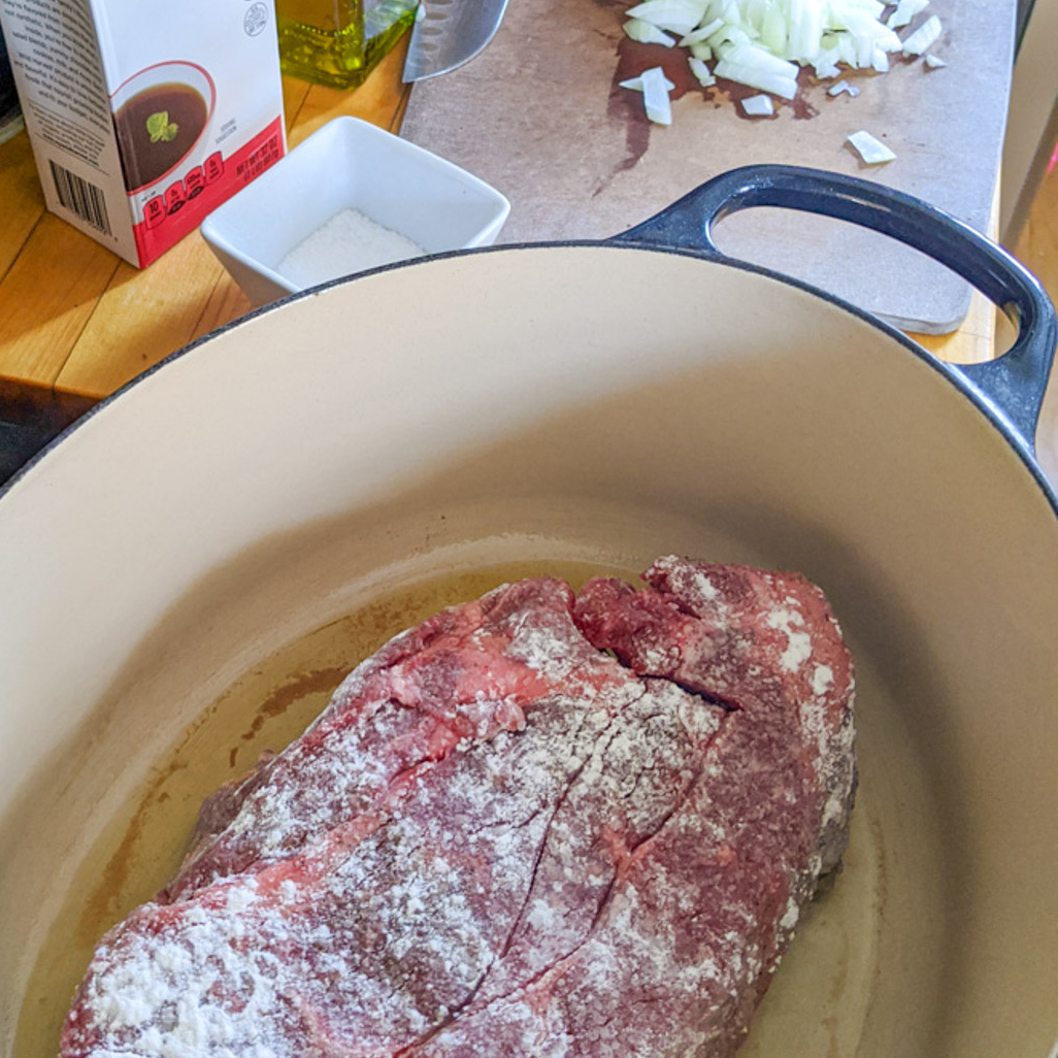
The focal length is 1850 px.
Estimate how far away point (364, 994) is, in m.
0.63
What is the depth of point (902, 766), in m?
0.76
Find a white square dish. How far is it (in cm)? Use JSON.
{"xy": [339, 190], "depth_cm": 84.2}
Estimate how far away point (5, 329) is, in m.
0.84
